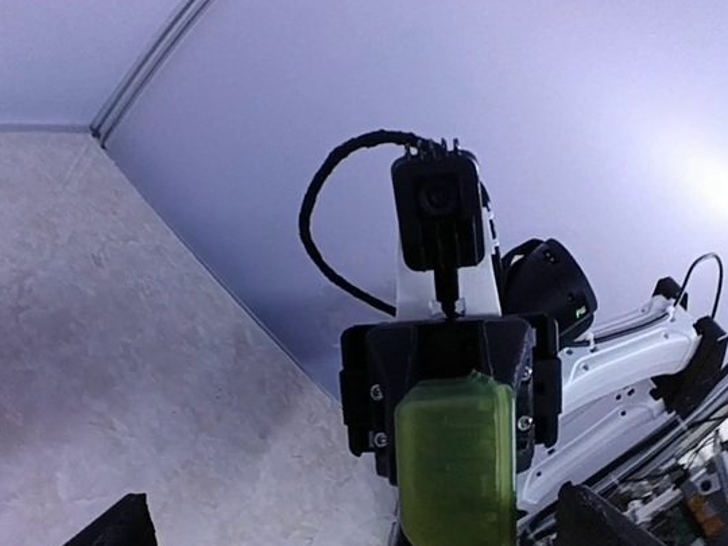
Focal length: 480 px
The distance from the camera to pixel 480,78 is 611 mm.
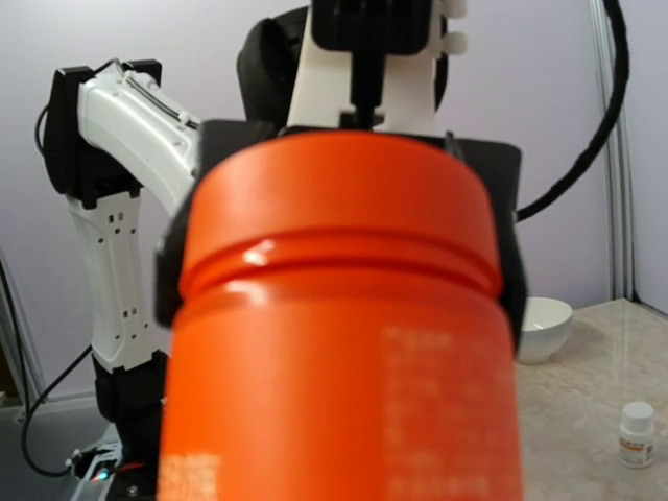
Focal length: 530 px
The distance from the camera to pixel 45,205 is 741 mm.
